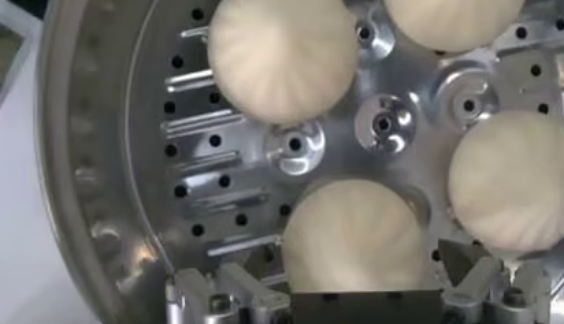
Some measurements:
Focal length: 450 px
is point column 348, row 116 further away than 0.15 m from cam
yes

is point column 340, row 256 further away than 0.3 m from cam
no

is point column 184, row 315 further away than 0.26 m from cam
no

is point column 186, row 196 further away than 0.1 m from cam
yes

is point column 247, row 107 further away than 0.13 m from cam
yes

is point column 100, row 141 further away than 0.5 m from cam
no

